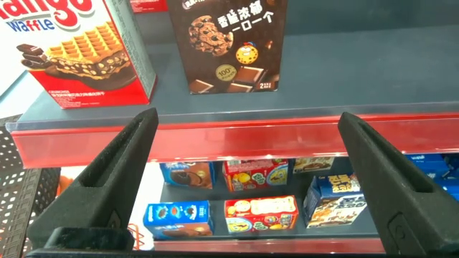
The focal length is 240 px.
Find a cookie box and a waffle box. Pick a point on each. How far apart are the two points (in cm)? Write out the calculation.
Cookie box: pixel (259, 214), depth ≈ 47.9 cm
Waffle box: pixel (228, 31), depth ≈ 18.7 cm
Offset in the image plane ≈ 25.7 cm
Depth offset = 47.9 - 18.7 = 29.2 cm
Straight-line distance = √(offset in the image plane² + depth offset²) = √(25.7² + 29.2²) = 38.9 cm
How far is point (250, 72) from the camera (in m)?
0.217
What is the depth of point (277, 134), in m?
0.217
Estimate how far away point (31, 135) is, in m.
0.225
